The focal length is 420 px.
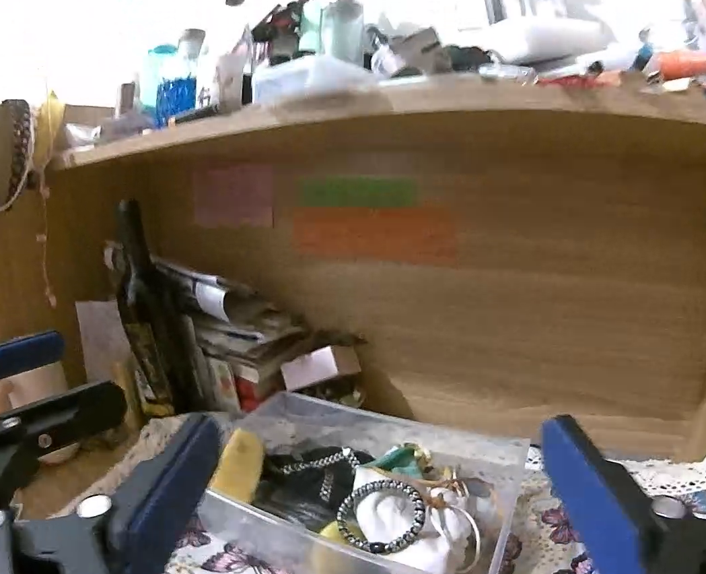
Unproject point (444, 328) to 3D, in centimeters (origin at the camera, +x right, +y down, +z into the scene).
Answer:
(10.5, 4.7, 46.7)

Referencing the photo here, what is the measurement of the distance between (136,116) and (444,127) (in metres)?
0.34

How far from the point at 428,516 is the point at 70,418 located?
22.6 cm

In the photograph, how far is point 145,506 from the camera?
0.07 meters

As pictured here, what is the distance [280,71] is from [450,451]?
0.35 m

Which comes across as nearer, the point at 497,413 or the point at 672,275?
the point at 672,275

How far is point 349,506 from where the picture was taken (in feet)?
0.90

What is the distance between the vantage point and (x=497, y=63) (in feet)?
0.74

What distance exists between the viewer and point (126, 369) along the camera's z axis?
470 mm

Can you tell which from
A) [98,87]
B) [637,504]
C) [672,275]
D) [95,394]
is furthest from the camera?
[98,87]

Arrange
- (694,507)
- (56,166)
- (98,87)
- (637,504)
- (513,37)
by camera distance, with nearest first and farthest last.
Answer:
(637,504)
(513,37)
(694,507)
(56,166)
(98,87)

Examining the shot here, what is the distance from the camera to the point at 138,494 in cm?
7.2

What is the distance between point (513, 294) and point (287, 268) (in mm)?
282

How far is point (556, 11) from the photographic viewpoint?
1.015ft

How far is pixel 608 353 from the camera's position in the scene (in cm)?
39.1

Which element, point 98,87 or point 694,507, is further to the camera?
point 98,87

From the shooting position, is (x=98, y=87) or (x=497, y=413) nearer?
(x=497, y=413)

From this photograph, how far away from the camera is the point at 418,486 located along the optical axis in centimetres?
27.2

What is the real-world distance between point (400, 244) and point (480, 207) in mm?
100

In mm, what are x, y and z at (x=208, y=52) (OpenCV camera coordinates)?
(-133, -212, 318)

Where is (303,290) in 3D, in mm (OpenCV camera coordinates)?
(-64, 5, 535)

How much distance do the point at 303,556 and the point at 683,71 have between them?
1.347ft

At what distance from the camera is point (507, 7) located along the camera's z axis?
0.32 meters
